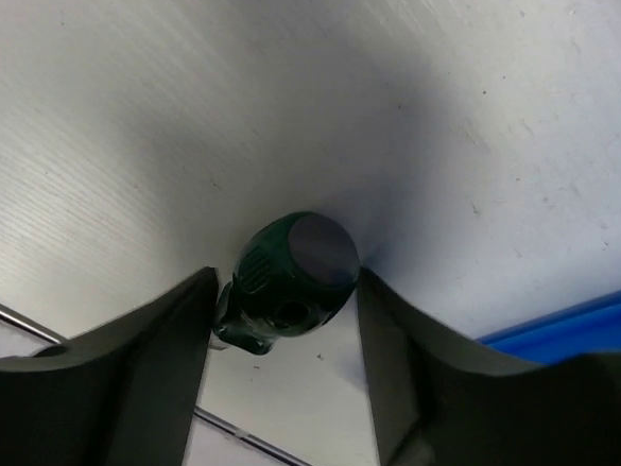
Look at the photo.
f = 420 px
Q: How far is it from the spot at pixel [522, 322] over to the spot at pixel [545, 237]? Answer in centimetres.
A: 4.3 centimetres
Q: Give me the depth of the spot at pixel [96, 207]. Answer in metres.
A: 0.140 metres
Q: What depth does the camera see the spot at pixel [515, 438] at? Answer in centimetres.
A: 4.7 centimetres
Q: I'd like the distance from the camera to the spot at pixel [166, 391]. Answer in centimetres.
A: 9.5 centimetres
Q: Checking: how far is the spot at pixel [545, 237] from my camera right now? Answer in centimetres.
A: 12.5 centimetres
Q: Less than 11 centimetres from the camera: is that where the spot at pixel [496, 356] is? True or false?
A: true
